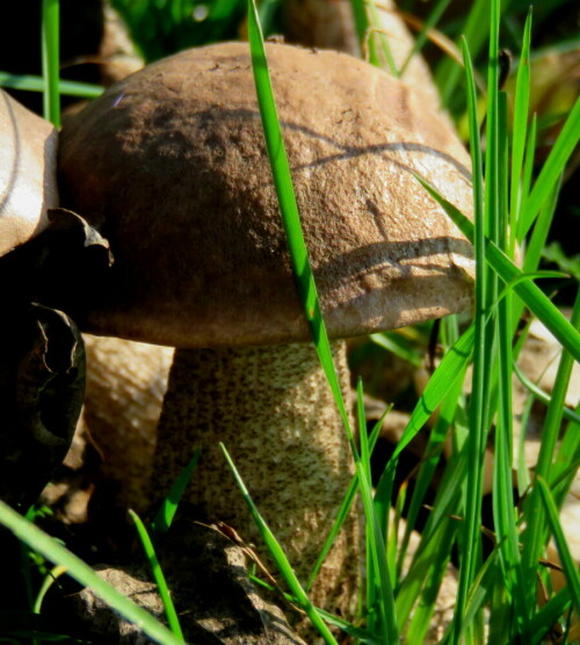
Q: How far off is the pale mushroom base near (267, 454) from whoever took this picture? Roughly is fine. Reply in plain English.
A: Relative to the camera, the pale mushroom base near (267, 454) sits at a depth of 275 millimeters.
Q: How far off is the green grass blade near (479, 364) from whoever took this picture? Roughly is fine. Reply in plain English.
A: The camera sees the green grass blade near (479, 364) at a depth of 213 millimeters.
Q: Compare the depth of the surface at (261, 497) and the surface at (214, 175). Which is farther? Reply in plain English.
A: Of the pair the surface at (261, 497) and the surface at (214, 175), the one farther out is the surface at (261, 497).
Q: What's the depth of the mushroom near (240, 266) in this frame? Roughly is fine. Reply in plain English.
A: The camera depth at the mushroom near (240, 266) is 233 millimeters.
